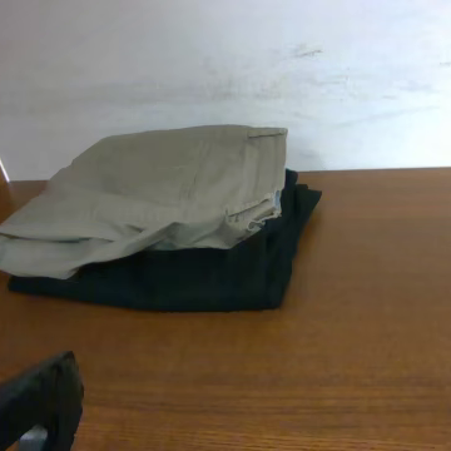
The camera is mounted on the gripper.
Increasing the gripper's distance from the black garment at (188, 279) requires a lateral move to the right.
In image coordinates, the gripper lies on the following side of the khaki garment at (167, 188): right.
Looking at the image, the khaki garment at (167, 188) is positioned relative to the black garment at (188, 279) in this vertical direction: up.
